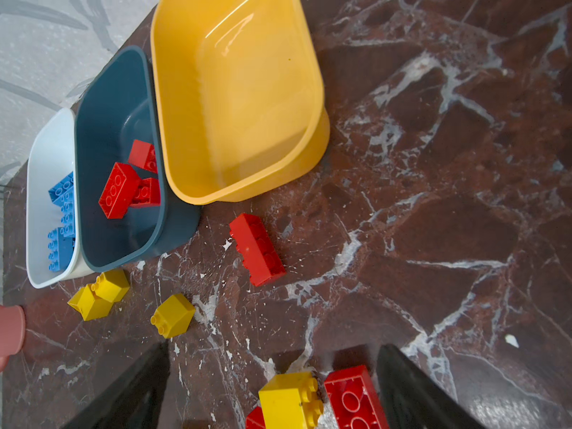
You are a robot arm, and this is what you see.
So how far away from us is the point at (32,342) in this picture? In cm, please. -> 45.7 cm.
which of the point at (433,391) and the point at (167,390) does the camera see from farther away -> The point at (167,390).
Determine whether the point at (176,283) or the point at (277,248) is closer to the camera. -> The point at (277,248).
what's the real distance the point at (420,21) to the point at (433,391)
In cm, please. -> 25.2 cm.
what depth is the point at (420,21) at
In cm, please. -> 21.1 cm.
